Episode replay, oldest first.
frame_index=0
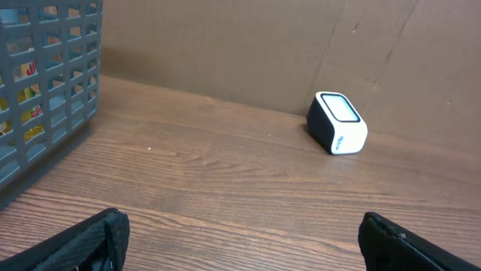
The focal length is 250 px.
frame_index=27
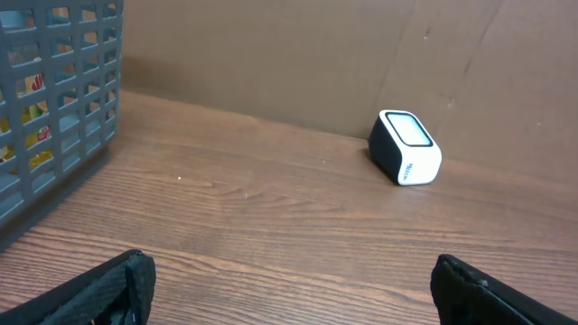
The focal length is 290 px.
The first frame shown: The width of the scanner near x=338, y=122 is 14.0 cm.
